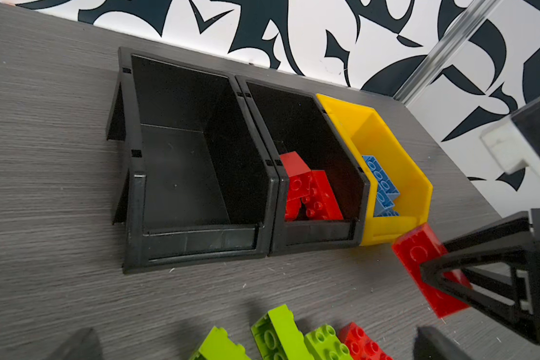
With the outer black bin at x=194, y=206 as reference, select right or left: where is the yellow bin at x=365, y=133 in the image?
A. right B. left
A
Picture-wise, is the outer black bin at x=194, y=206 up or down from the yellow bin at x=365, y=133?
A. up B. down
B
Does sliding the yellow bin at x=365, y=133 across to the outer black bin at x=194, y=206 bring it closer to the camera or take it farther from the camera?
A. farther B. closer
B
